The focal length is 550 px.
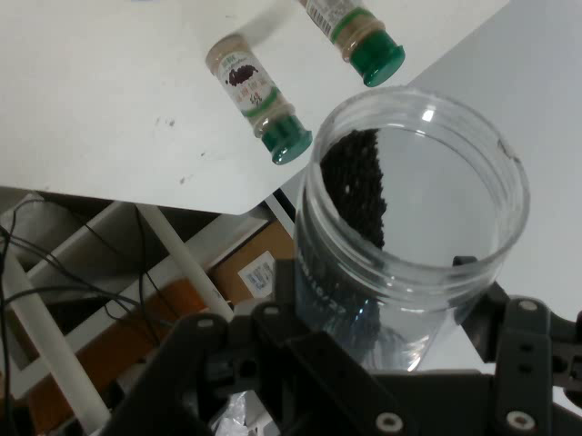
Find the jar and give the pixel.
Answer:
(409, 236)

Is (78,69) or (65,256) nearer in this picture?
(78,69)

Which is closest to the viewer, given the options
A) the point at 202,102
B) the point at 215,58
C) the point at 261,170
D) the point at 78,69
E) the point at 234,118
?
the point at 78,69

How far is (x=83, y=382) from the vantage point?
2.574 feet

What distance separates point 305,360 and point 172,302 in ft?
3.986

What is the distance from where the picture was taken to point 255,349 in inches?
5.43

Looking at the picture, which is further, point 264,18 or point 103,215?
point 103,215

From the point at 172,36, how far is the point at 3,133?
12.9 cm

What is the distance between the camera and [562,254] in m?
0.862

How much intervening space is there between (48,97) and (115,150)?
0.108 meters

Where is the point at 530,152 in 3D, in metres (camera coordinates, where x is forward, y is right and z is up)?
(0.864, 0.372, 0.103)

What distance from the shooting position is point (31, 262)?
1419 mm

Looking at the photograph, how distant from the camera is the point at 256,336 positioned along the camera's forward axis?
14.2 cm

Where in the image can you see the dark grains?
(355, 182)

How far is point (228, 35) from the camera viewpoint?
0.428 metres

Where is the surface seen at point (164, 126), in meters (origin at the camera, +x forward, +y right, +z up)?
(0.485, -0.112, 0.080)

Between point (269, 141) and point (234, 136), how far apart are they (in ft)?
0.606

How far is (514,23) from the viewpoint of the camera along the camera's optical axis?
862mm

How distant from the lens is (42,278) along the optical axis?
54.45 inches
